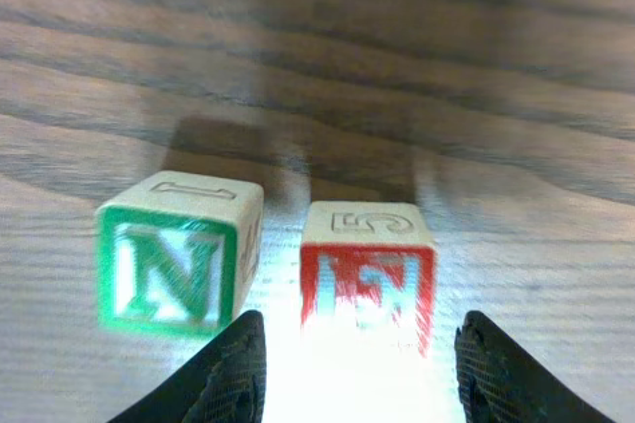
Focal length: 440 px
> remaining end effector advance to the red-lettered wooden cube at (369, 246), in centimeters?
0.7
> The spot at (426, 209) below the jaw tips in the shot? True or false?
False
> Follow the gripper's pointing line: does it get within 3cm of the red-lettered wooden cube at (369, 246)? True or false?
True
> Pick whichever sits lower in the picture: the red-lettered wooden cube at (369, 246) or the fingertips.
The fingertips
